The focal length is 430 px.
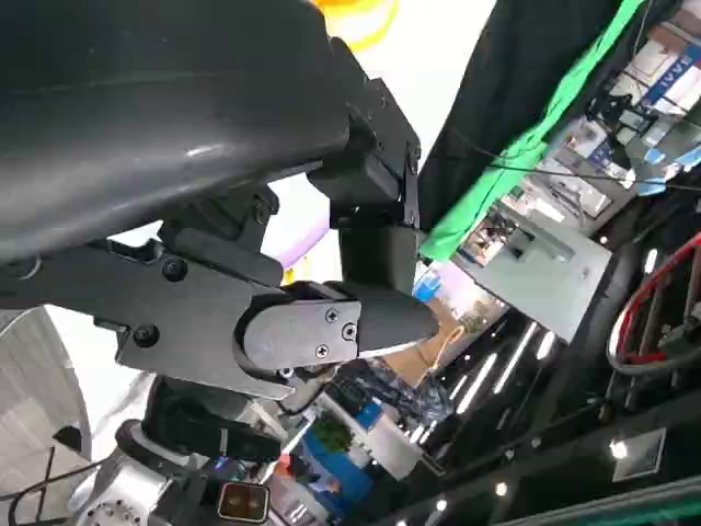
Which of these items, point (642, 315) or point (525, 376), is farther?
point (525, 376)

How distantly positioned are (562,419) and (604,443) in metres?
0.640

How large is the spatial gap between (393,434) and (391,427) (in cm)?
8.2

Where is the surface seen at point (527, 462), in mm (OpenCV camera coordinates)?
(1351, 1574, 3382)

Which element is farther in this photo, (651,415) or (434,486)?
(434,486)

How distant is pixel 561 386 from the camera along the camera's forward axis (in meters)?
3.971

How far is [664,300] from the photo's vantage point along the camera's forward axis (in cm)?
357.9

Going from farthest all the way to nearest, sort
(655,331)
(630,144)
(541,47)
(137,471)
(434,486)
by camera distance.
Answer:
(434,486) > (655,331) > (630,144) > (541,47) > (137,471)

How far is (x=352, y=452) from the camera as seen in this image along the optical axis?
17.572 ft

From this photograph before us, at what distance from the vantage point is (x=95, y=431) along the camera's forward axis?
0.342 m

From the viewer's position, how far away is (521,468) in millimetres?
3416

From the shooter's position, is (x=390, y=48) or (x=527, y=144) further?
(x=527, y=144)

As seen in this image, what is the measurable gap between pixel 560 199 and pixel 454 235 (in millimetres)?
5166

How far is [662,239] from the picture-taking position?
14.278ft

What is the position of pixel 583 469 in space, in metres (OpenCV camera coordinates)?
(1.588, 1.441, 2.989)

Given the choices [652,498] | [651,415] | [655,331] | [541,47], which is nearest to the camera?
[541,47]

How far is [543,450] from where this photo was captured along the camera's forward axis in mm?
3362

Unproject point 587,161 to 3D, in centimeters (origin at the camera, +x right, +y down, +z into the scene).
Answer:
(312.1, -139.8, 578.3)

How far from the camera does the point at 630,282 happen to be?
428.8 centimetres

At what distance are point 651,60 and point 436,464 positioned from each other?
18.021ft

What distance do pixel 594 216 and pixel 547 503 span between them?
12.177 ft

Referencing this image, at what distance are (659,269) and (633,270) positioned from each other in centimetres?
63.1

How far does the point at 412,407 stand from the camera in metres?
1.970
